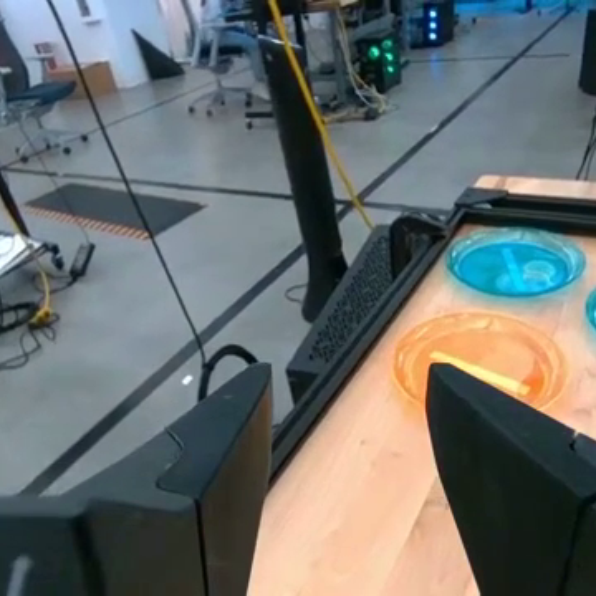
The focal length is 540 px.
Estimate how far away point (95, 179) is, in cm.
412.8
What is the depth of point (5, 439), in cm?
183.1
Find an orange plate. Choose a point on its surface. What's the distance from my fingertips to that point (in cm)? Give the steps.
Where the fingertips would meet: at (352, 396), depth ≈ 11.0 cm
Orange plate: at (484, 341), depth ≈ 53.9 cm
Forward = object depth - fingertip depth = 53.9 - 11.0 = 42.9 cm
Right of the fingertips ≈ 17.3 cm
Down from the fingertips ≈ 2.0 cm
Total distance = sqrt(forward^2 + right^2 + down^2) = sqrt(42.9^2 + 17.3^2 + 2.0^2) = 46.3 cm
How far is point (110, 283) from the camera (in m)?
2.666
